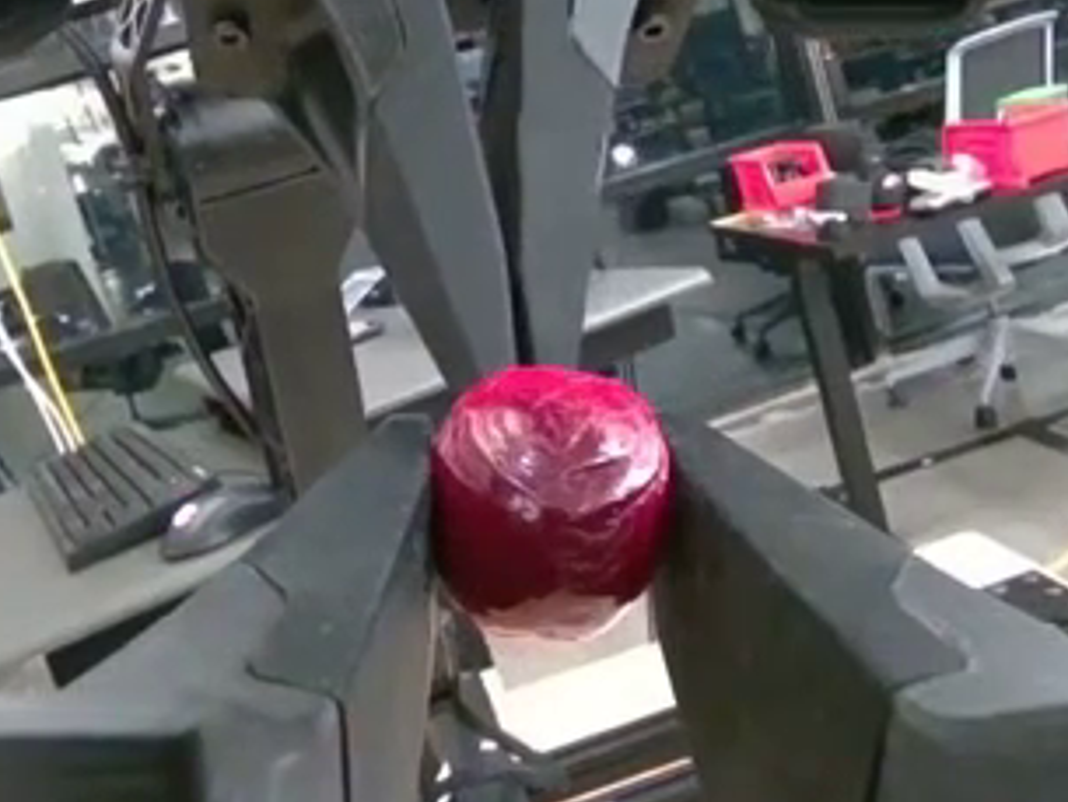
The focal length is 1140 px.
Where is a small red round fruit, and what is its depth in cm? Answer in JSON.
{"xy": [551, 457], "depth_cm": 9.1}
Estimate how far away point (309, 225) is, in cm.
43.2
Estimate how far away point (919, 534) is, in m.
2.661
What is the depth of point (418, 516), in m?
0.085
